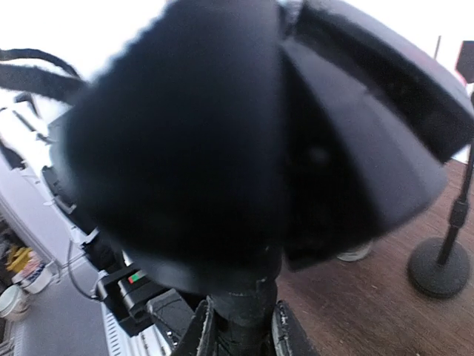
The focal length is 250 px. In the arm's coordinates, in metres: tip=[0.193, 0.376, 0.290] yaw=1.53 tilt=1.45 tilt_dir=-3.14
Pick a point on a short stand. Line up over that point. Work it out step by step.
Short stand: pixel (438, 263)
Going straight down, the gripper lands: below the image
Gap right in the image ≈ 0.222 m
Gap up in the image ≈ 0.123 m
Image right, in the arm's axes = (cos(yaw), sin(yaw)) = (cos(1.53), sin(1.53)) = (0.041, 0.999)
Image up, in the arm's axes = (-sin(yaw), cos(yaw)) = (-0.999, 0.041)
Move = gap right × image right + gap up × image up = 0.222 × (0.041, 0.999) + 0.123 × (-0.999, 0.041) = (-0.114, 0.227) m
Goal = tip + move = (0.193, 0.376) + (-0.114, 0.227) = (0.079, 0.603) m
Distance to move = √((-0.114)² + 0.227²) = 0.254 m
Lined up to begin with (within 0.02 m)? 0.254 ≥ 0.02, so no
